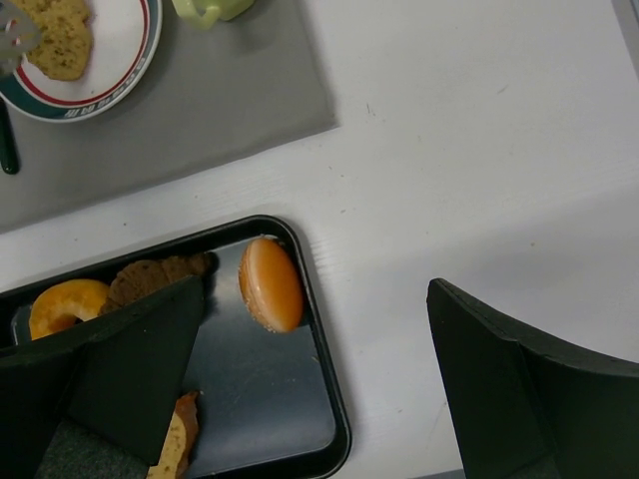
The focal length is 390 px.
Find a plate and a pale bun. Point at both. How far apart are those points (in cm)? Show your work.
Plate: at (125, 27), depth ≈ 39.6 cm
Pale bun: at (270, 279), depth ≈ 32.6 cm
Gap in the image plane ≈ 29.6 cm
Depth gap = 39.6 - 32.6 = 7.0 cm
Distance = sqrt(gap in the image plane^2 + depth gap^2) = sqrt(29.6^2 + 7.0^2) = 30.4 cm
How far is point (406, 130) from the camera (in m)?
0.37
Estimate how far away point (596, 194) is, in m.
0.34
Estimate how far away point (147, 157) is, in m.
0.39
